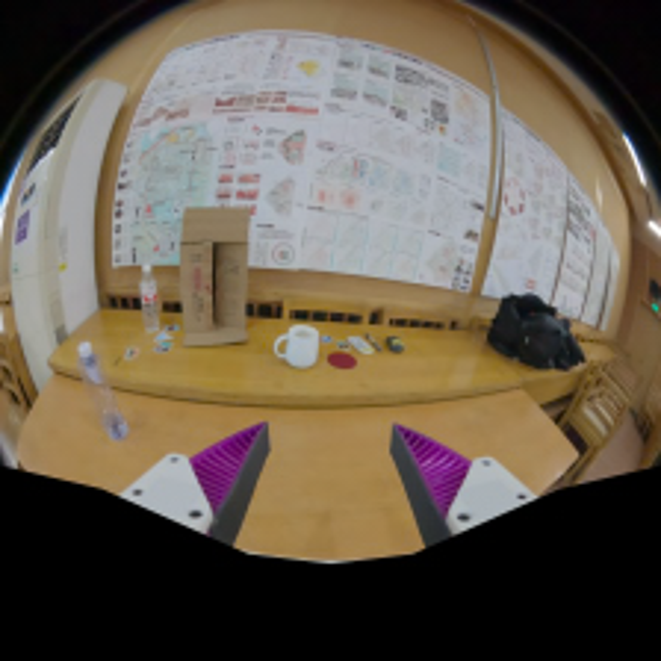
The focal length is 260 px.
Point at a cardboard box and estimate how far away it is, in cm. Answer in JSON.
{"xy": [213, 243], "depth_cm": 72.4}
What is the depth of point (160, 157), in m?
0.65
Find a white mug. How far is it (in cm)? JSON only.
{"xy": [302, 352], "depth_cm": 68.7}
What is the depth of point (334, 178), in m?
0.83
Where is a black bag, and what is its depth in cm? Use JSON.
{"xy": [526, 329], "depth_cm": 86.8}
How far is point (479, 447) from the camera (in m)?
0.56
